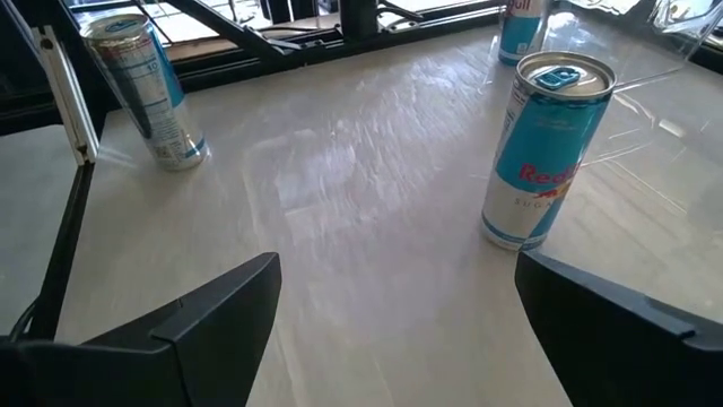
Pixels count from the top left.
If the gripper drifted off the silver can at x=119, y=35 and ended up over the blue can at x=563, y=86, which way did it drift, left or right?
right
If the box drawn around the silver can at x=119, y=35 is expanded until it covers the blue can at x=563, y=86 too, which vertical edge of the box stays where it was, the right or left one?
left
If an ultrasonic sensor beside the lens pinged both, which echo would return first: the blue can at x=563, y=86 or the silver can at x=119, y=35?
the blue can
